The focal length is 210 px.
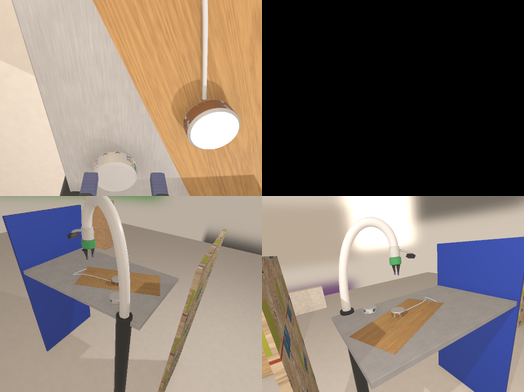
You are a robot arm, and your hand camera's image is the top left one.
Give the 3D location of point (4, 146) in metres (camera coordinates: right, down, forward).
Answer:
(-0.963, 0.371, 1.541)

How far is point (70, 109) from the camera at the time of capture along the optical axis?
34.9cm

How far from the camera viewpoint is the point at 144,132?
37.9 cm

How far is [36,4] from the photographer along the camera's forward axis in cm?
27.3

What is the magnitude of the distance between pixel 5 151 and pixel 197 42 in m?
1.721

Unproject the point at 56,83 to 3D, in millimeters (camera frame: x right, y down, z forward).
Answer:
(-116, -21, 326)

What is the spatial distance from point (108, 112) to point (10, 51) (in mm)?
1108

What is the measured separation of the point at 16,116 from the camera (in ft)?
4.646

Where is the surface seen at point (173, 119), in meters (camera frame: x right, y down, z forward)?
(0.073, 0.038, 0.367)

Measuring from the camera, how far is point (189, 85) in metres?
0.337

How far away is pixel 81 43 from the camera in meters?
0.299

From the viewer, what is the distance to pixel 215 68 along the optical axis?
0.326 meters

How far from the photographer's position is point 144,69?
321mm

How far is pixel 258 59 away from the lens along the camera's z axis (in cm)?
32.2

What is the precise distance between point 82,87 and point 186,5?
0.185m
